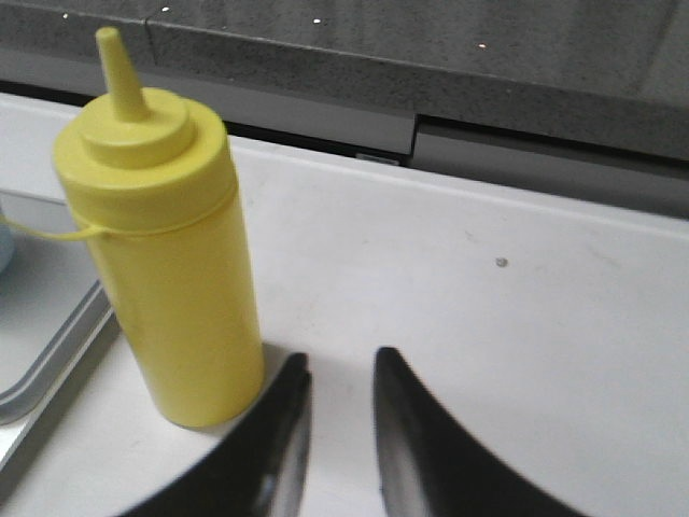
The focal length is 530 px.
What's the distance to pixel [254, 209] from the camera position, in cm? roughly 41.0 cm
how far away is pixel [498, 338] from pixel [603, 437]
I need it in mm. roughly 76 mm
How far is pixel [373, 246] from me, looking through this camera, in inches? roughly 15.2 in
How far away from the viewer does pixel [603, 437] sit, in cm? roughly 28.7 cm
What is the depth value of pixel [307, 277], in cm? roughly 36.2 cm
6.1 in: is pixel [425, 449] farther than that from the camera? no
